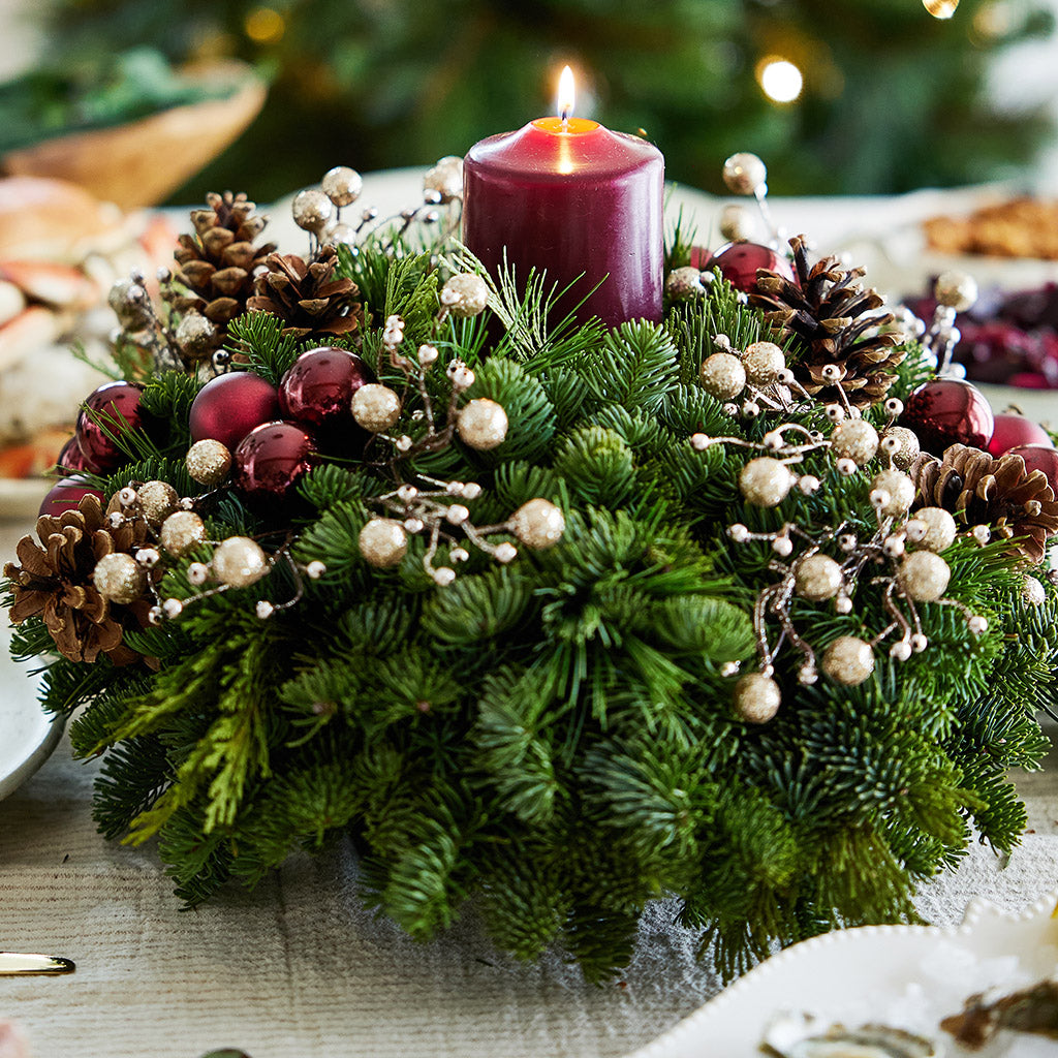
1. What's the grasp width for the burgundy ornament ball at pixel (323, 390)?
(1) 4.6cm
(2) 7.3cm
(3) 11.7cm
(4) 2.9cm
(4) 2.9cm
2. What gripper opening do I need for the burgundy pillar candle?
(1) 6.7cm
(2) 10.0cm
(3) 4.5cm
(1) 6.7cm
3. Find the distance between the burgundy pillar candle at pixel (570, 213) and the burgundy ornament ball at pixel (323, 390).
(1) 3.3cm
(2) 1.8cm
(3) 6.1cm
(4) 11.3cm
(4) 11.3cm
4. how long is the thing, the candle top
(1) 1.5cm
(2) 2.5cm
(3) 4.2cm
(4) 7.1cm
(4) 7.1cm
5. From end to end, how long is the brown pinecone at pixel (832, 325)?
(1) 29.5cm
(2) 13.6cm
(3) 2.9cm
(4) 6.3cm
(4) 6.3cm
